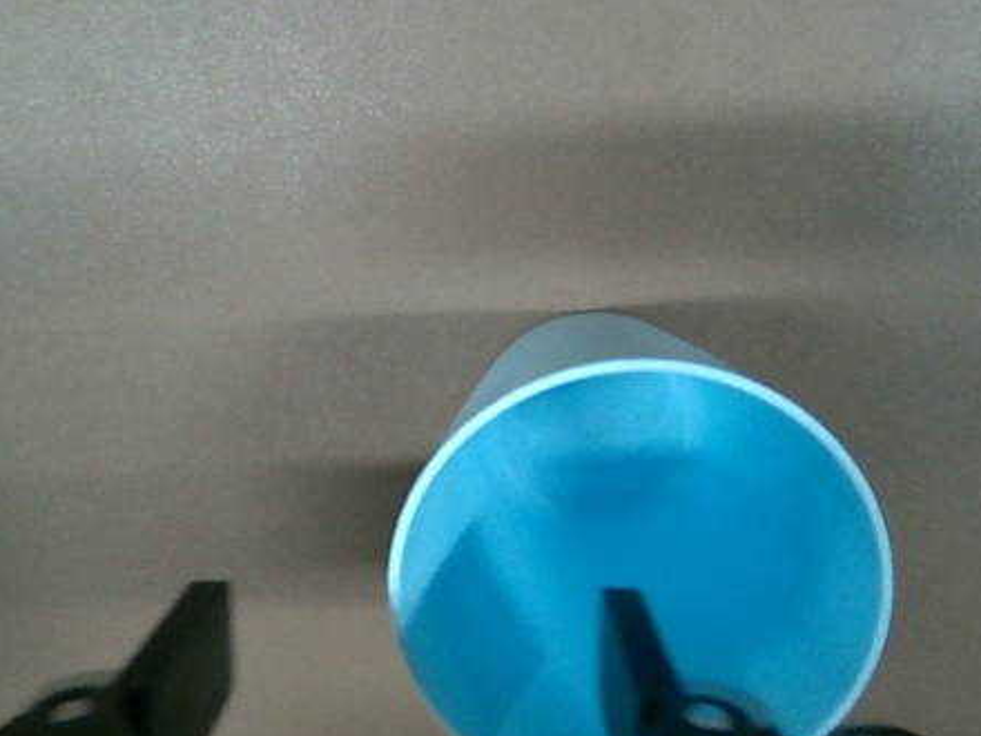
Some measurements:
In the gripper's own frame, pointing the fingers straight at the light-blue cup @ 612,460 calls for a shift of 4.6 centimeters to the right and 2.5 centimeters up.
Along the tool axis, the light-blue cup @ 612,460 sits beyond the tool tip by 5.1 centimeters.
